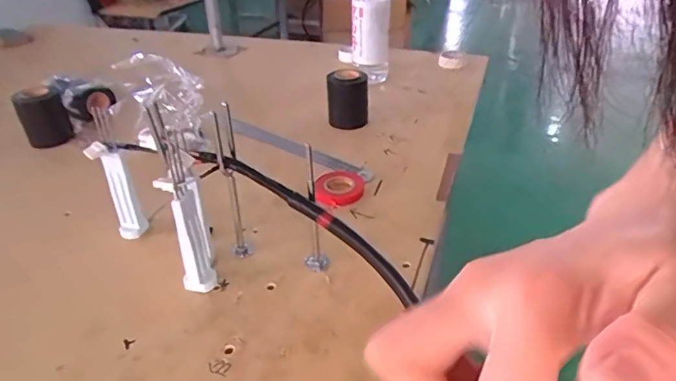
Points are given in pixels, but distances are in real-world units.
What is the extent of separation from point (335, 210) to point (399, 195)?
8.3 cm

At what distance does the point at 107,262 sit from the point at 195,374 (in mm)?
185

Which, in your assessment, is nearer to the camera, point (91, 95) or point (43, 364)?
point (43, 364)

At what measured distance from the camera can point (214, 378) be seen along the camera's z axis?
378 mm

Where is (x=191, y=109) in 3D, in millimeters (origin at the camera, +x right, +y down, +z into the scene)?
(-202, -111, 677)

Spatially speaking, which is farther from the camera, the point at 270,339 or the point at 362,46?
the point at 362,46

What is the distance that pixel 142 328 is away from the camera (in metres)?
0.42

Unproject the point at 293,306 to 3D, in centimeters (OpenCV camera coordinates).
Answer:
(-3.9, 10.2, 43.5)

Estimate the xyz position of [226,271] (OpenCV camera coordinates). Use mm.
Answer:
(-107, 78, 474)

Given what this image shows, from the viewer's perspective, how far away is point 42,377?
1.263 feet

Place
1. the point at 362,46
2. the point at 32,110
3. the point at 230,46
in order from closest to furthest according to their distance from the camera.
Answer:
the point at 32,110, the point at 362,46, the point at 230,46

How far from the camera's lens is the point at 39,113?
2.425 feet

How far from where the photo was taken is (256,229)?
53.9cm

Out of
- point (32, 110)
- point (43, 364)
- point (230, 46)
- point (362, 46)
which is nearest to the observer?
point (43, 364)

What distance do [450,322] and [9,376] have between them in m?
0.38

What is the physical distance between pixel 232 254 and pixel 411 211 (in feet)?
0.67

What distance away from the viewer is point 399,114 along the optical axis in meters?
0.78

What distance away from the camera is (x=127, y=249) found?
51.6 centimetres

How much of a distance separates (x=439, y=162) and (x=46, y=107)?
58.8cm

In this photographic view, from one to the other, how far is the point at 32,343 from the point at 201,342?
14.5 centimetres

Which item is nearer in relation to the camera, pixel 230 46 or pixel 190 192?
pixel 190 192

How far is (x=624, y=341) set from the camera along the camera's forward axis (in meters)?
0.12

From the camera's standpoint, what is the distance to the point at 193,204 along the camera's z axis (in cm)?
42.6
